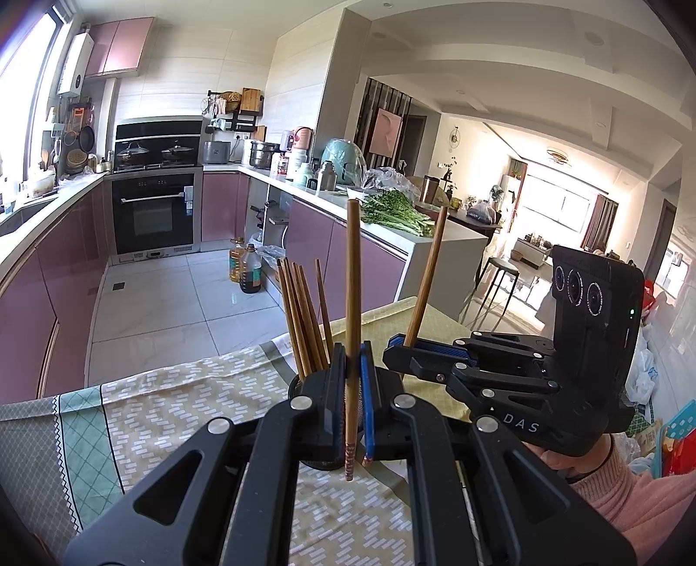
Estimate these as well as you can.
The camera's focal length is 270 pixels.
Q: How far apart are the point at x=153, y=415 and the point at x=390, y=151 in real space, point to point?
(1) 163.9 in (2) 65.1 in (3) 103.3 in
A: 1
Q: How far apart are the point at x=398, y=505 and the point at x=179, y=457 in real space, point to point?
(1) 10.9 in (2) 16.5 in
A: 1
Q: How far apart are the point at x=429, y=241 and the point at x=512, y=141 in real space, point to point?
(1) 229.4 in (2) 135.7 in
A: 1
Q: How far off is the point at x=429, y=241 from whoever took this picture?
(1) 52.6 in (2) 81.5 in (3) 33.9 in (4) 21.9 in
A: 3
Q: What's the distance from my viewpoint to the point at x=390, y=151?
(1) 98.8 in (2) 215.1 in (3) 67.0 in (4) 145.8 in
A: 4
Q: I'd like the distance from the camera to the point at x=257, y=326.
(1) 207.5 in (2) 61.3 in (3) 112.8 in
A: 2
